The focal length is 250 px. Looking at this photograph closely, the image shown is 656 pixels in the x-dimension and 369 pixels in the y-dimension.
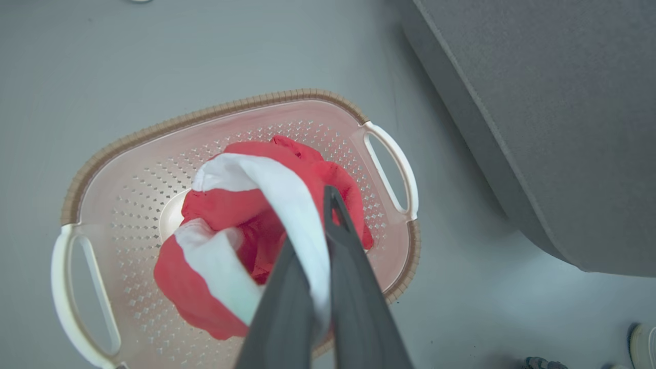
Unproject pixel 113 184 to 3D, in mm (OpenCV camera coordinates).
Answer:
(-200, 7, 226)

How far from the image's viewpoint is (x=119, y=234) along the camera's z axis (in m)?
0.243

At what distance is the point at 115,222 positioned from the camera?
23.7 cm

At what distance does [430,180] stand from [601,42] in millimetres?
279

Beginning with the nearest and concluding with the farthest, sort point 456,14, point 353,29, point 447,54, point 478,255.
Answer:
1. point 456,14
2. point 447,54
3. point 478,255
4. point 353,29

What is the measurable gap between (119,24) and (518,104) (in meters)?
0.614

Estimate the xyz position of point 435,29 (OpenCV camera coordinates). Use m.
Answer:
(0.165, -0.226, 0.376)

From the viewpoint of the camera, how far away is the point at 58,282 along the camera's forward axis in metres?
0.165

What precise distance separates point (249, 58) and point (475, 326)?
1.951ft

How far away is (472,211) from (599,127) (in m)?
0.242

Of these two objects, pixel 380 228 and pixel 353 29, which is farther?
pixel 353 29

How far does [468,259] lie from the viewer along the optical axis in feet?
1.409

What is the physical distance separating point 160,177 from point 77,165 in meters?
0.172

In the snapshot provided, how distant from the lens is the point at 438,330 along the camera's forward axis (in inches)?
15.25

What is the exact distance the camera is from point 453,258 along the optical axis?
424 millimetres

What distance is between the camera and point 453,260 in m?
0.423

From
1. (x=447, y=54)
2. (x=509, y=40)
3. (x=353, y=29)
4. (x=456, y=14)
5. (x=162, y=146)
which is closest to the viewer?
(x=162, y=146)

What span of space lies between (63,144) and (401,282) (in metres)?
0.478

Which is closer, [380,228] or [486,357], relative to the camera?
[380,228]

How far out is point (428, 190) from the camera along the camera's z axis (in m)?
0.446

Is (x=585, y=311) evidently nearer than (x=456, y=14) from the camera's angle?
No

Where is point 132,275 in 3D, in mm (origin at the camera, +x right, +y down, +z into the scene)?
(-197, 100, 245)

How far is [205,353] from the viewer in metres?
0.229
